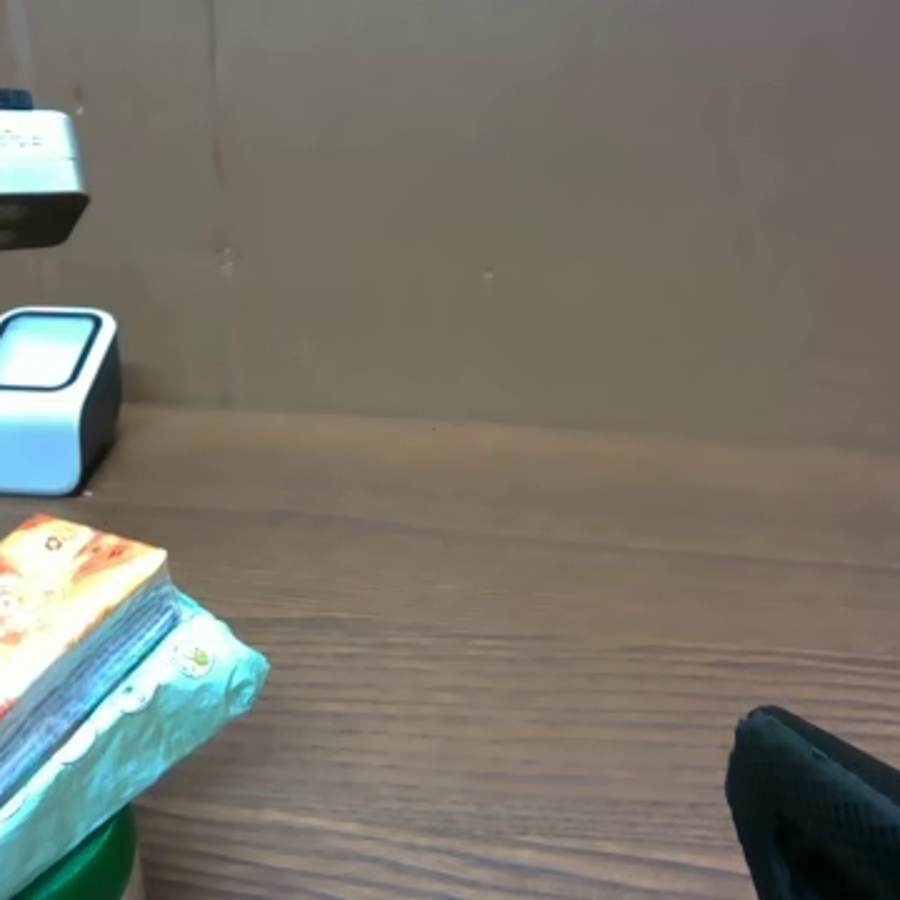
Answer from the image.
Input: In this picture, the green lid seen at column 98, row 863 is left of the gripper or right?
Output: To grasp the green lid seen at column 98, row 863, the jaws have to slide left.
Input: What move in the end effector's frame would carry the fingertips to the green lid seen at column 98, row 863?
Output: The TCP reaches the green lid seen at column 98, row 863 after a tool-frame translation of 6.1 cm to the left, 10.3 cm down and 6.5 cm forward.
